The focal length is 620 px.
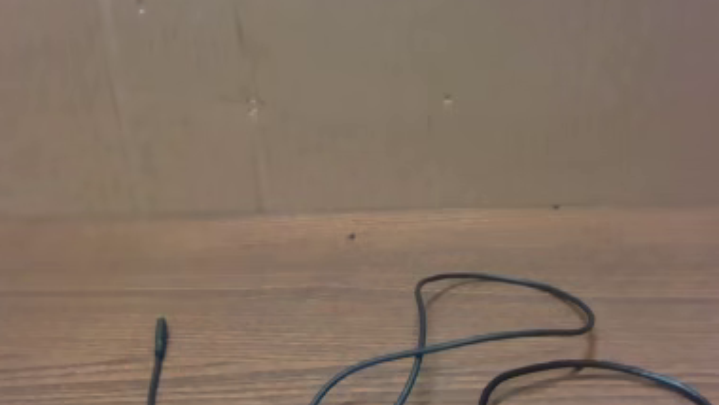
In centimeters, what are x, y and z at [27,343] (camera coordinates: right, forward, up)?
(-26.0, 45.3, -11.0)

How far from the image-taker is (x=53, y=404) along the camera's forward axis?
1.263 ft

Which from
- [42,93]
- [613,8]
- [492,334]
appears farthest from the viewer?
[42,93]

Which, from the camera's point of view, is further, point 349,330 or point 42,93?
point 42,93

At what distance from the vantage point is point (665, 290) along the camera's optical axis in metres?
0.47

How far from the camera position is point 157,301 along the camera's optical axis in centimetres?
50.0

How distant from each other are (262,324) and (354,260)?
118 mm

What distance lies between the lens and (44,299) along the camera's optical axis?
51.5 cm

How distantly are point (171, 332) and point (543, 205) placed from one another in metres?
0.38

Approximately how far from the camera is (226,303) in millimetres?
491

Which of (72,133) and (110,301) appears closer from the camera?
(110,301)

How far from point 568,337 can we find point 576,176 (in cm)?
23.3

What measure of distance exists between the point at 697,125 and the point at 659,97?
0.04 m

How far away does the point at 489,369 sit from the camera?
398 mm

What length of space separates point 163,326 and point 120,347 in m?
0.04

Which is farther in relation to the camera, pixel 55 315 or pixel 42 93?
pixel 42 93

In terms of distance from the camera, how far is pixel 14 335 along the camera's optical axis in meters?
0.46

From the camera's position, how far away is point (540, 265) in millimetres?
516

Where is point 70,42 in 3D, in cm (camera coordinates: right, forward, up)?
(-29.7, 61.1, 16.5)

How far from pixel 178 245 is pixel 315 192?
15.1 centimetres

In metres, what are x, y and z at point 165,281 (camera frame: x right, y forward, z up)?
(-0.174, 0.534, -0.071)

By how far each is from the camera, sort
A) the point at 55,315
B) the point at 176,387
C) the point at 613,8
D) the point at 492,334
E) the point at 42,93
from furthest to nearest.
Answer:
the point at 42,93, the point at 613,8, the point at 55,315, the point at 492,334, the point at 176,387

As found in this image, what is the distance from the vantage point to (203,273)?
21.32 inches
